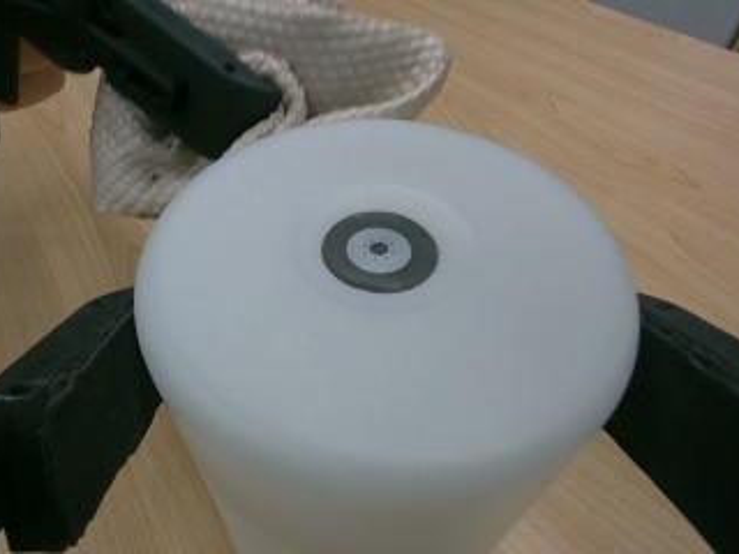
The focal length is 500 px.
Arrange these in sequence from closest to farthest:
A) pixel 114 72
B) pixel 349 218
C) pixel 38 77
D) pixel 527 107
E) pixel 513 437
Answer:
pixel 513 437 < pixel 349 218 < pixel 114 72 < pixel 38 77 < pixel 527 107

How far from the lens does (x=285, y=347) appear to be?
0.06 meters

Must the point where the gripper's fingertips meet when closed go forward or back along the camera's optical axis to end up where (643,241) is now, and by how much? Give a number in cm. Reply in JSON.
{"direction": "forward", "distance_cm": 15.3}

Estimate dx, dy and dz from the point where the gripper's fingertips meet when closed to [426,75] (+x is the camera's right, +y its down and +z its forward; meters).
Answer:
(0.013, -0.051, 0.000)

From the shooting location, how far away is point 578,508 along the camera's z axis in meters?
0.17

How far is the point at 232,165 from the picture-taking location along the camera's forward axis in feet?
0.29

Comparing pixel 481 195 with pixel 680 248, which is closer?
pixel 481 195

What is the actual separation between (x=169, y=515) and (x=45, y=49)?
0.474 ft

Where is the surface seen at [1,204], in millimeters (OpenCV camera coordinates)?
(-210, -42, 268)

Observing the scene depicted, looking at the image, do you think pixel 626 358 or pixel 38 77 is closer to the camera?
pixel 626 358

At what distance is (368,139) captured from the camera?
9.4 centimetres

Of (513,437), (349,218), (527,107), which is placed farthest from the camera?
(527,107)

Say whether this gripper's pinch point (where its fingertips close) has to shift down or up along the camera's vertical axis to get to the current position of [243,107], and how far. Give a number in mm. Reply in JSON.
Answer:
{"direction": "up", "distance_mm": 43}

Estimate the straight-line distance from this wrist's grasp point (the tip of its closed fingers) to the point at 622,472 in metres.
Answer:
0.13

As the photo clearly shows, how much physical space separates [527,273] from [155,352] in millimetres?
51

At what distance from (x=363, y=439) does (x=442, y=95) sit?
345 mm

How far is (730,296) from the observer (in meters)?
0.24

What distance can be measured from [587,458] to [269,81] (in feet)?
0.55

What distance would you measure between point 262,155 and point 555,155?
0.27 m

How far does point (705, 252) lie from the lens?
10.31 inches

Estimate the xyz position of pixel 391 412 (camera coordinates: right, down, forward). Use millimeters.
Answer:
(2, 15, 55)

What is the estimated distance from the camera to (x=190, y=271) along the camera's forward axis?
0.07 meters

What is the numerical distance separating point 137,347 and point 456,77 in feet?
1.18

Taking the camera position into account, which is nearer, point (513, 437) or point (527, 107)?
point (513, 437)

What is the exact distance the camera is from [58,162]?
11.63 inches

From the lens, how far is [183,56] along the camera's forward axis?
0.10m

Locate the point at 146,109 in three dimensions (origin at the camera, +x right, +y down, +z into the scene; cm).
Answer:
(-5.2, -3.9, 11.4)
